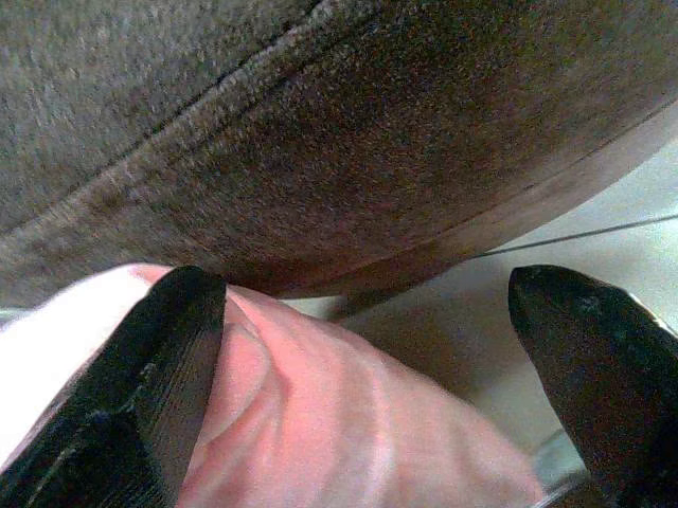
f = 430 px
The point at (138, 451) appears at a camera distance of 6.3 centimetres.
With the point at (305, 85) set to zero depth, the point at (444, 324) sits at 30.1 centimetres.
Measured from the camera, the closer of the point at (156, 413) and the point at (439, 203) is the point at (156, 413).
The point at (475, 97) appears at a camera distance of 9.5 centimetres.
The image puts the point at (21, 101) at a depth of 8.4 centimetres.
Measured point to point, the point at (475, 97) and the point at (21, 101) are 9.3 centimetres apart.
